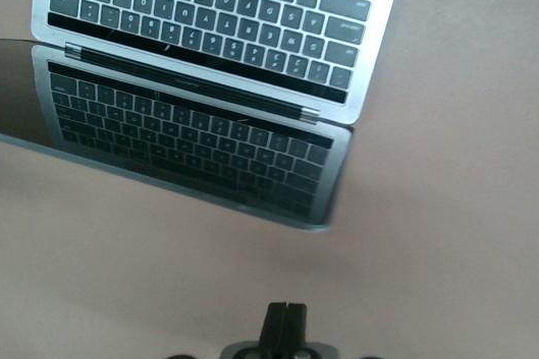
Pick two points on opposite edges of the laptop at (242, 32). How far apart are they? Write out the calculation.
Real size ≈ 31.3 cm
Edges: (33, 32), (383, 32)
Size in pixels = 383 - 33 = 350 px
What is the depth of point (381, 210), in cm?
36.0
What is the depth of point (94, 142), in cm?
20.0
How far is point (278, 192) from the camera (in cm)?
18.7
